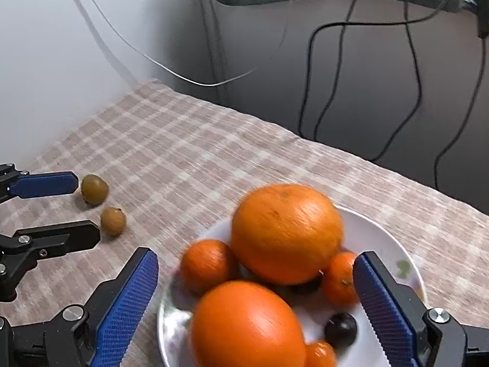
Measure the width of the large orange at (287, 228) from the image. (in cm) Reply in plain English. I'd put it at 7 cm.
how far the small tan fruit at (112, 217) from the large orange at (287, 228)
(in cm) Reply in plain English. About 18 cm, straight-line.
